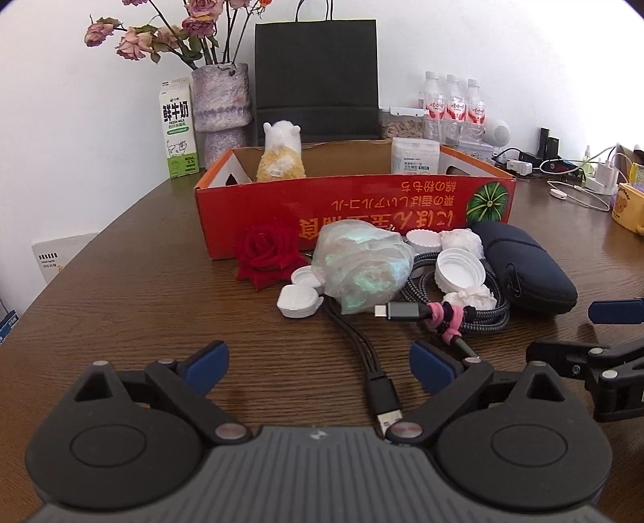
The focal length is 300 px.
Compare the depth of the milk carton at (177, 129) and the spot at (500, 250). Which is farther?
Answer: the milk carton at (177, 129)
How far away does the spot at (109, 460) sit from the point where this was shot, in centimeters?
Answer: about 4.0 centimeters
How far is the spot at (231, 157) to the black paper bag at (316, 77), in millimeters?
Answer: about 284 millimeters
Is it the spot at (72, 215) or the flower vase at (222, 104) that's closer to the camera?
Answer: the flower vase at (222, 104)
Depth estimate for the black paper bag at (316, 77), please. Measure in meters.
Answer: about 0.516 meters
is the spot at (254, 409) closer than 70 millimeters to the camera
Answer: no
